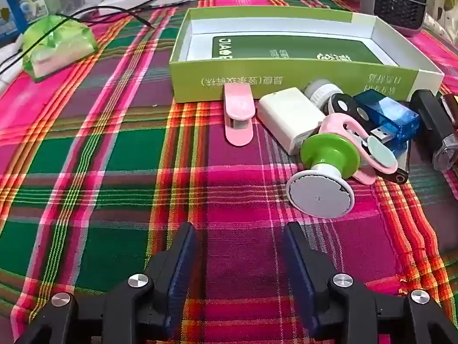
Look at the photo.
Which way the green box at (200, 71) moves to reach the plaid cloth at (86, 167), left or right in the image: left.
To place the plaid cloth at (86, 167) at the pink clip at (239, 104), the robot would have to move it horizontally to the right in the image.
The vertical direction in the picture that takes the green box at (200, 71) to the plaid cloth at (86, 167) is down.
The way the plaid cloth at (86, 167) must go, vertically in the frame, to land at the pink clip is up.
